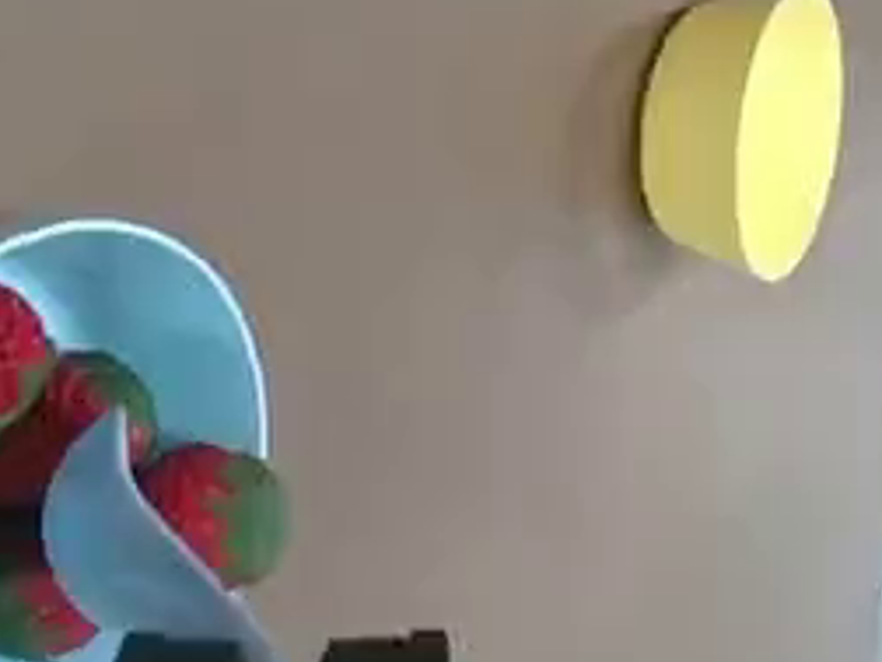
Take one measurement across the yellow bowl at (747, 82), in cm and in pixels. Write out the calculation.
True span ≈ 9.9 cm
Edge pixels: (742, 5), (742, 267)
Span in the image = 267 - 5 = 262 px
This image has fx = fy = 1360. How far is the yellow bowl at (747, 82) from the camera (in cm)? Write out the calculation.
Depth = focal length · true span / span in the image = 1360 · 9.9 / 262 = 51.4 cm
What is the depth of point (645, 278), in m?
0.563
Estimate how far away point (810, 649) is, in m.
0.874
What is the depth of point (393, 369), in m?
0.420
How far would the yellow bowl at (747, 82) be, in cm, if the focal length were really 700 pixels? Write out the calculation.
Depth = focal length · true span / span in the image = 700 · 9.9 / 262 = 26.5 cm
